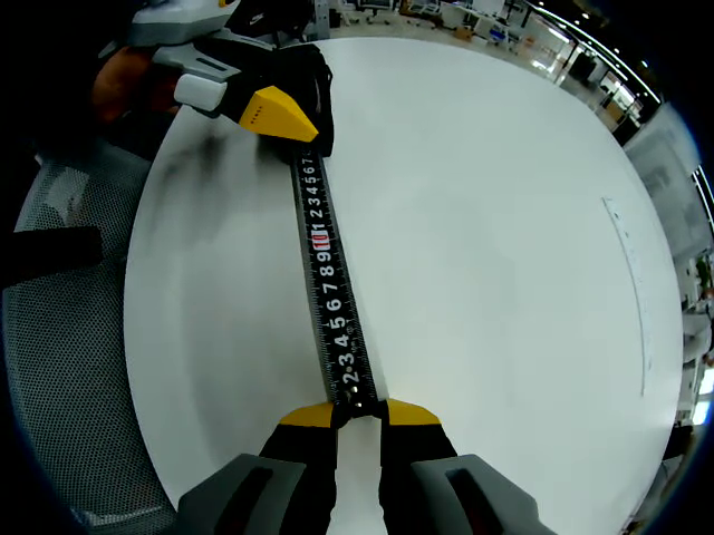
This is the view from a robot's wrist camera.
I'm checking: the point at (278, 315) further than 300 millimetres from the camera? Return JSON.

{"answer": false}

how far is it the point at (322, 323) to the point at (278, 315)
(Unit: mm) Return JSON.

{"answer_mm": 39}

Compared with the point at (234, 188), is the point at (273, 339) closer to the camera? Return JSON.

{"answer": true}

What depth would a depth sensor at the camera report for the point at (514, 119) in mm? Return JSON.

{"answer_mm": 204}

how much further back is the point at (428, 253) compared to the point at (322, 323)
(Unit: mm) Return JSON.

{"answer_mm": 34}

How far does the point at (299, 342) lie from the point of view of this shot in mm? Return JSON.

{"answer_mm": 135}

